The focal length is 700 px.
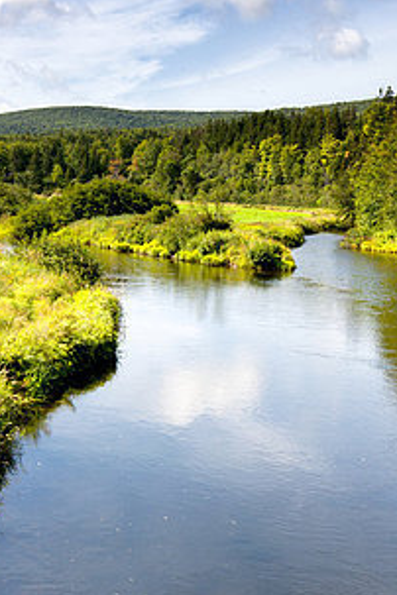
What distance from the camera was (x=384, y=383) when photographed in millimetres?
19401

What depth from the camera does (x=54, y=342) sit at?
60.4 ft

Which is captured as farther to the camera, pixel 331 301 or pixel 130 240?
pixel 130 240

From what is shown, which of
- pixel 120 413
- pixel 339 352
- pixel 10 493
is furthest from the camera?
pixel 339 352

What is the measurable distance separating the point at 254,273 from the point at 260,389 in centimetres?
2715

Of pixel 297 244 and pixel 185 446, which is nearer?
pixel 185 446

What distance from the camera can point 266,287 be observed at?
38.9 meters

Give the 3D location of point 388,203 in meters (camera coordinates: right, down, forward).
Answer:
(17.62, -8.67, 65.30)

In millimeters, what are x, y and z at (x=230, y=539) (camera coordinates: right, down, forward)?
(483, 3699, 10373)

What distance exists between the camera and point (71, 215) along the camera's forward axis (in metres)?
66.4

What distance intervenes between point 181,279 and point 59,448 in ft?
91.1

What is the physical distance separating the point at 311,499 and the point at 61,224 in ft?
183

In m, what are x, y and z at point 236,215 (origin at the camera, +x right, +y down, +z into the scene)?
(4.47, -9.10, 81.08)

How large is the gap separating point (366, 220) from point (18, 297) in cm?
5370

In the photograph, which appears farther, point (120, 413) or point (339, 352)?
point (339, 352)

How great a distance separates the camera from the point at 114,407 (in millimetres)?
17024

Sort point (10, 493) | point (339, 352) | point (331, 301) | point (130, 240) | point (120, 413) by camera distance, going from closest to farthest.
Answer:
1. point (10, 493)
2. point (120, 413)
3. point (339, 352)
4. point (331, 301)
5. point (130, 240)

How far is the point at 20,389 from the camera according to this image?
55.3 ft

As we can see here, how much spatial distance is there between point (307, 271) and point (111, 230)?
71.2 ft

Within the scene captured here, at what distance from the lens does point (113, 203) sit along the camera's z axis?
6706 centimetres

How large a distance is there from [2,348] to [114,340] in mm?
5773

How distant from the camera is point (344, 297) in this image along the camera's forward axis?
114ft

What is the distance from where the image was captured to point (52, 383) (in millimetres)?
17874
